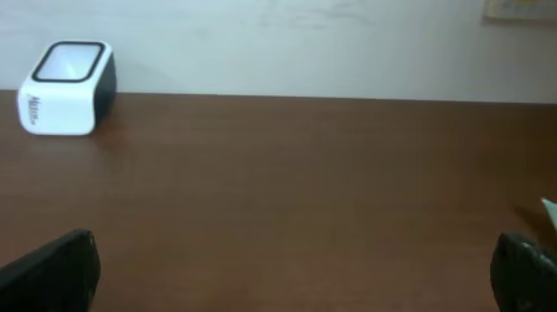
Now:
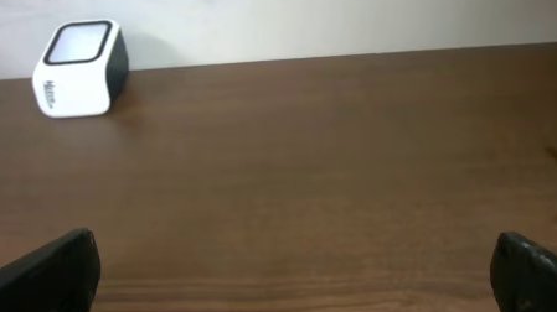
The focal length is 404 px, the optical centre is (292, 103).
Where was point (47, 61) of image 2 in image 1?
[35, 77]
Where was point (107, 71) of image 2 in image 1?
[95, 92]
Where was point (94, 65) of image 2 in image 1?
[83, 85]
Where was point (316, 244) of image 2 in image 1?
[291, 288]
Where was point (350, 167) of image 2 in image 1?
[328, 212]
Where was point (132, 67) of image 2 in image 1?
[119, 89]
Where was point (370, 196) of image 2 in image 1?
[346, 242]
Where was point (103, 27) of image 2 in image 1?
[96, 49]
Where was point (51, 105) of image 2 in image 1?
[33, 122]
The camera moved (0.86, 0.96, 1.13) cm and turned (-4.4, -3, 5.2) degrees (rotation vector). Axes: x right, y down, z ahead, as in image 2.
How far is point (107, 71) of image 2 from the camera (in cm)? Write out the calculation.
Match in image 1: (95, 92)
Lens distortion: small
Without the rotation = (95, 92) rotated by (4.4, 3, -5.2) degrees = (118, 78)
Disparity in x = 118 − 107 = 11 px
Pixels from centre = 118 − 292 = -174 px
Depth = (focal length × move right − pixels from centre × move ahead) ÷ disparity = (404 × 0.86 − (-174) × 1.13) ÷ 11 = (347.44 − (-196.62)) ÷ 11 = 544.06 ÷ 11 = 49.5 cm
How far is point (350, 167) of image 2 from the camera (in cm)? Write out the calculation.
Match in image 1: (328, 212)
Lens distortion: small
Without the rotation = (328, 212) rotated by (4.4, 3, -5.2) degrees = (357, 175)
Disparity in y = 175 − 167 = 8 px, too small to triangulate
Depth by eye ≈ 39.4 cm
